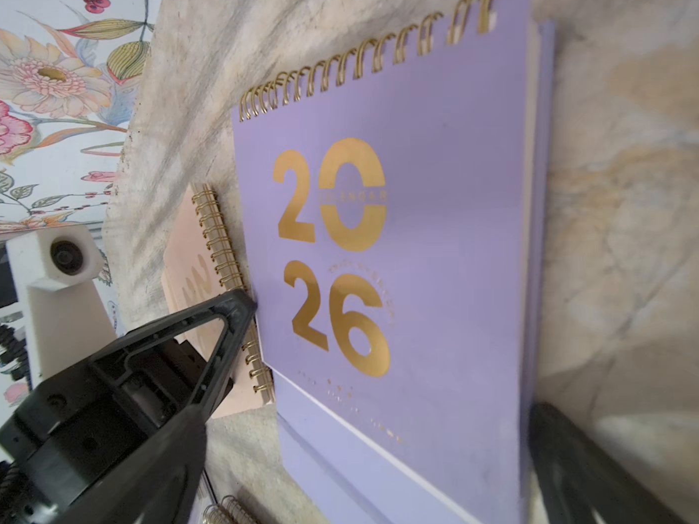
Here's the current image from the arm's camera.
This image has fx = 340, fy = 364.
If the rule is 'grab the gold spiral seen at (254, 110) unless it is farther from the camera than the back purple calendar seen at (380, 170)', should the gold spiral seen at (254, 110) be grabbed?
no
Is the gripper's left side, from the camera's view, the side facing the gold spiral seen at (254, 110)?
yes
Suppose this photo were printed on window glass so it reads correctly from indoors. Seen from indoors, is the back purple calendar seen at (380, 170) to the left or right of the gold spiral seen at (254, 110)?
right
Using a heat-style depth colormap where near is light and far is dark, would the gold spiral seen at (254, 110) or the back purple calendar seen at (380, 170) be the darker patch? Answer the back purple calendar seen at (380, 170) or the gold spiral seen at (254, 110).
the gold spiral
